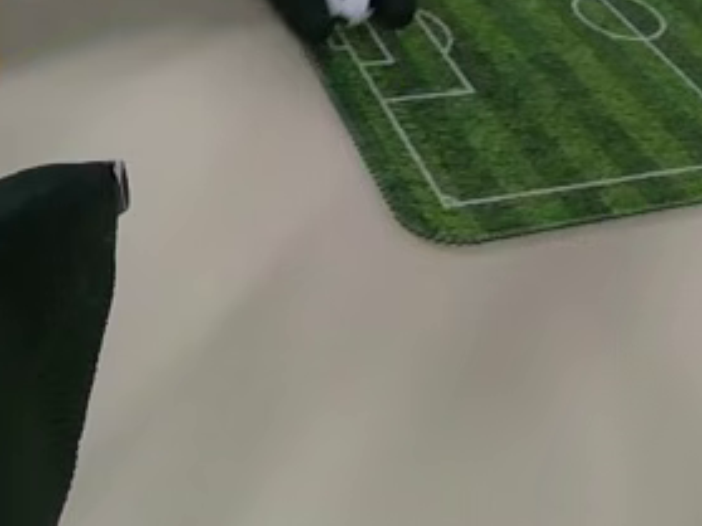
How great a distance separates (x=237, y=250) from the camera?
0.795ft

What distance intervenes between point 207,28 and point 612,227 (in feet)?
0.48

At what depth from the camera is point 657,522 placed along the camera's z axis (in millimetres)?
194

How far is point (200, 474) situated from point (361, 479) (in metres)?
0.03

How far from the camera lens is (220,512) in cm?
19.1

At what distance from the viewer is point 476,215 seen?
25.5cm

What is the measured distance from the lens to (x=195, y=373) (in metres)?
0.21

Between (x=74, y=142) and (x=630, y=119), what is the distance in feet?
0.53

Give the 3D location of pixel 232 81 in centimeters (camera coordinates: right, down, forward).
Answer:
(-3.5, -5.5, 29.6)

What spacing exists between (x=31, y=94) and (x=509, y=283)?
146 mm

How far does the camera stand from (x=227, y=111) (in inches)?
11.21

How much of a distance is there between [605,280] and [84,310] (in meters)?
0.17

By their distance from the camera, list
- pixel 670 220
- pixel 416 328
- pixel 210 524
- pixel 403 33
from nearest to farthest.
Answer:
pixel 210 524, pixel 416 328, pixel 670 220, pixel 403 33

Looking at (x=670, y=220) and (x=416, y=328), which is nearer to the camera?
(x=416, y=328)

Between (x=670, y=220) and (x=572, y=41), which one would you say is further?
(x=572, y=41)

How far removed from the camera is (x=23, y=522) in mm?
82

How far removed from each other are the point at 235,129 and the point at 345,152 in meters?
0.03

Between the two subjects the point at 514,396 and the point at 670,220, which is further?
the point at 670,220

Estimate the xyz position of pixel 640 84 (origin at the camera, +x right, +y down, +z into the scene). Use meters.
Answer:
(0.094, -0.058, 0.313)

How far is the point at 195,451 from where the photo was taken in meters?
0.20

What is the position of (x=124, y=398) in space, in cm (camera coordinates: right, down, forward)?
(-4.5, 2.6, 20.8)

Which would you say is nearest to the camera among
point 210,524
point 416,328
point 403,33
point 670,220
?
point 210,524

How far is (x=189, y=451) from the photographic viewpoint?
0.654ft
